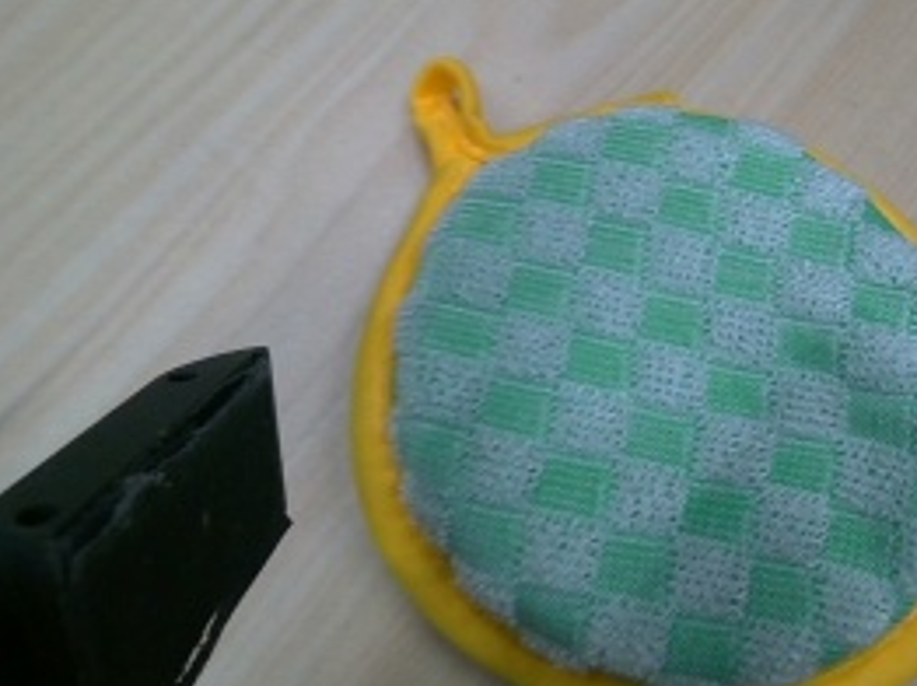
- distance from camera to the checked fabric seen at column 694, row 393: 13.1 centimetres
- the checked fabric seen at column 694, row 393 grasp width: 10.5 centimetres
